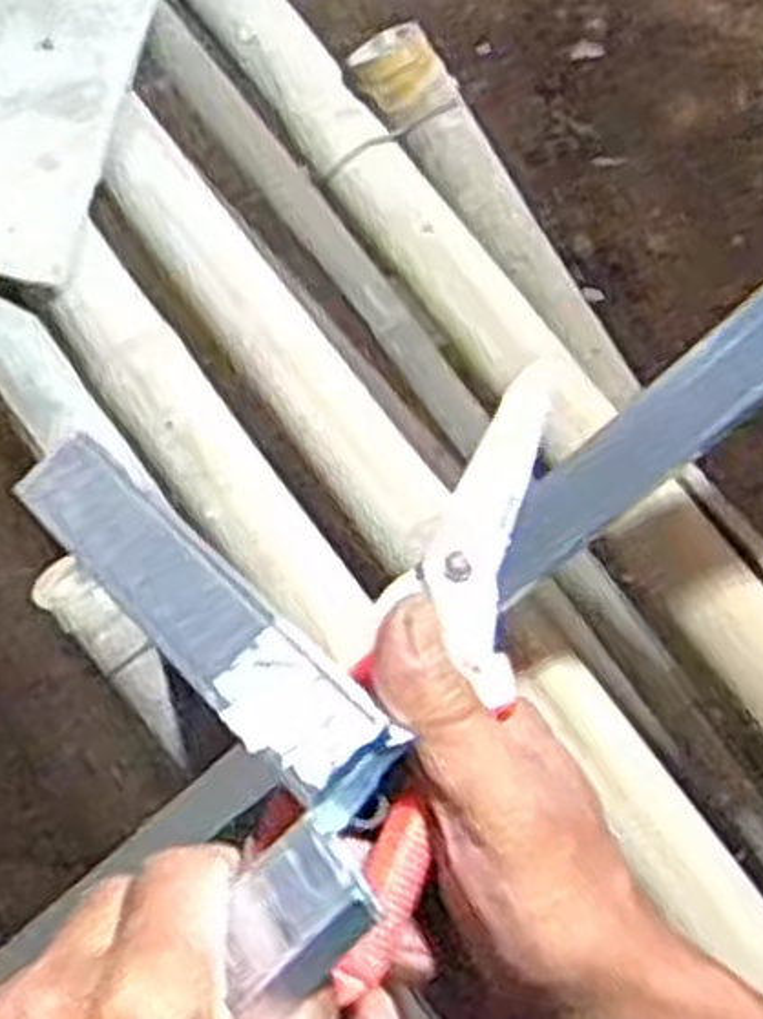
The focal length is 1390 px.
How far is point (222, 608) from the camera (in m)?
0.373
